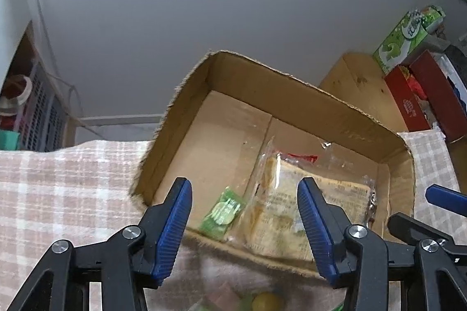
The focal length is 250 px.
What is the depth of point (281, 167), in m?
0.193
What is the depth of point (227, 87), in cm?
28.1
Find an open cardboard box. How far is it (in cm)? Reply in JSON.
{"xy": [184, 108], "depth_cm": 23.6}
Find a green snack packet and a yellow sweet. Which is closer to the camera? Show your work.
Green snack packet: pixel (223, 211), depth: about 22.3 cm
Yellow sweet: pixel (268, 303), depth: about 18.2 cm
Compare the depths: 18.2 < 22.3
Closer: yellow sweet
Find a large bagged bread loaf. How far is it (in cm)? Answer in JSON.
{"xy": [291, 215], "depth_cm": 19.0}
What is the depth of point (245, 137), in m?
0.270
